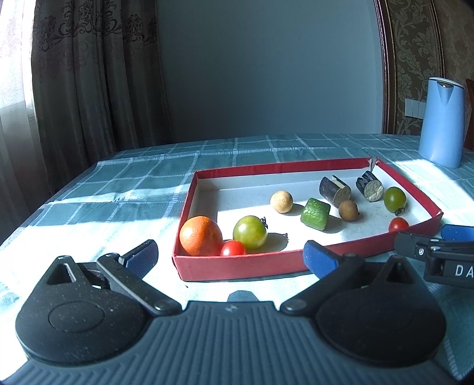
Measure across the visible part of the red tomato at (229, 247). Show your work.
Real size ~ 2.0 cm
Endpoints: (222, 248), (244, 247)
Size in pixels = sqrt((244 - 222)**2 + (248 - 247)**2) = 22 px
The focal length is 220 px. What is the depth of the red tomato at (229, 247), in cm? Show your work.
Distance = focal length * real size / size in pixels = 220 * 2.0 / 22 = 20.0 cm
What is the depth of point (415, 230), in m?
0.172
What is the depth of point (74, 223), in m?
0.286
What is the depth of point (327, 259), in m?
0.100
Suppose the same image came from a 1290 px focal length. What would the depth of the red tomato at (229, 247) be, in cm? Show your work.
Distance = focal length * real size / size in pixels = 1290 * 2.0 / 22 = 117.3 cm
